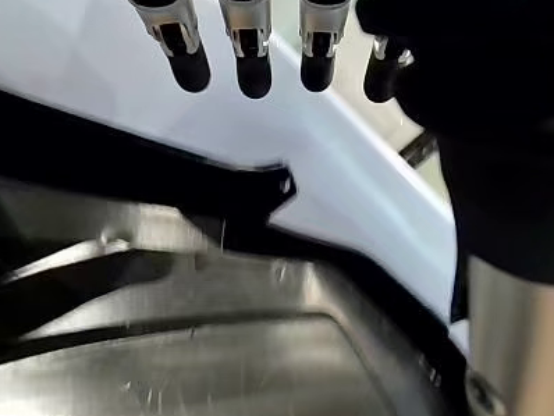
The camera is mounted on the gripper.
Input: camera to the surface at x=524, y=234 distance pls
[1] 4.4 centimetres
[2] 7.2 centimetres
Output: [2] 7.2 centimetres
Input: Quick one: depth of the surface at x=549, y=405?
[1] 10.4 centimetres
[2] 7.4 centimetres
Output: [1] 10.4 centimetres
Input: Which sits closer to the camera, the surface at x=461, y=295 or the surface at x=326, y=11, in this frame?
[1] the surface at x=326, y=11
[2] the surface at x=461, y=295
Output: [2] the surface at x=461, y=295
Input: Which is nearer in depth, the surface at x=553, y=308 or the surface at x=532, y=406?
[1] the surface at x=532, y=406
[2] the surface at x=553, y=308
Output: [2] the surface at x=553, y=308
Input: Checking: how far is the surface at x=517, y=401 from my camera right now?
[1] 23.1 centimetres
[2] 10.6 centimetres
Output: [2] 10.6 centimetres
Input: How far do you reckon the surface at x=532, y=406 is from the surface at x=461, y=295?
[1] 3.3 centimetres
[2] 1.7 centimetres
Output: [1] 3.3 centimetres
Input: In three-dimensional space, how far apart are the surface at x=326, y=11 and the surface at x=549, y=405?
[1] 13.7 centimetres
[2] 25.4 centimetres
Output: [1] 13.7 centimetres
